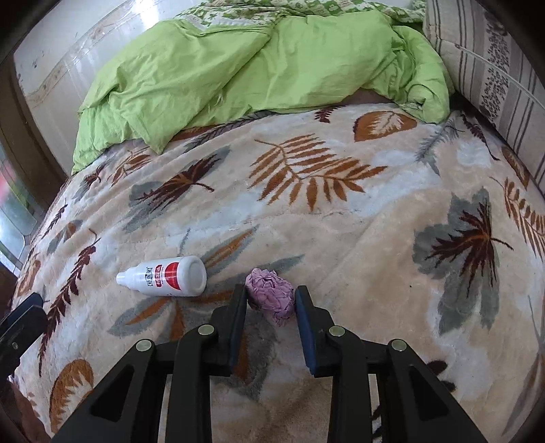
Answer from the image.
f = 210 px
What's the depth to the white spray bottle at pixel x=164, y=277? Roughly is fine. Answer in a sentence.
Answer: The picture puts the white spray bottle at pixel x=164, y=277 at a depth of 5 in.
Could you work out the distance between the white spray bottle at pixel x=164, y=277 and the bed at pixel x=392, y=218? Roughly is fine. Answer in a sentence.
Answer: A string stretched from the white spray bottle at pixel x=164, y=277 to the bed at pixel x=392, y=218 would measure 7 in.
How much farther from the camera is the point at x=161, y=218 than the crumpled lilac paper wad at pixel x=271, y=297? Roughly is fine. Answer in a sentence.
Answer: With the crumpled lilac paper wad at pixel x=271, y=297 set to zero depth, the point at x=161, y=218 sits at 4 in.
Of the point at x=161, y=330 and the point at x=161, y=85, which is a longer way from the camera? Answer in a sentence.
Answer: When the point at x=161, y=330 and the point at x=161, y=85 are compared by camera distance, the farther is the point at x=161, y=85.
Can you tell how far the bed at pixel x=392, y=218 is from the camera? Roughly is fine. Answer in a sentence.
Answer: The bed at pixel x=392, y=218 appears at a camera distance of 6 in.
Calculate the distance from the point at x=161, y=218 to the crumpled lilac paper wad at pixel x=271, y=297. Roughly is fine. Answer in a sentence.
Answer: The estimated distance from the crumpled lilac paper wad at pixel x=271, y=297 to the point at x=161, y=218 is 7 in.
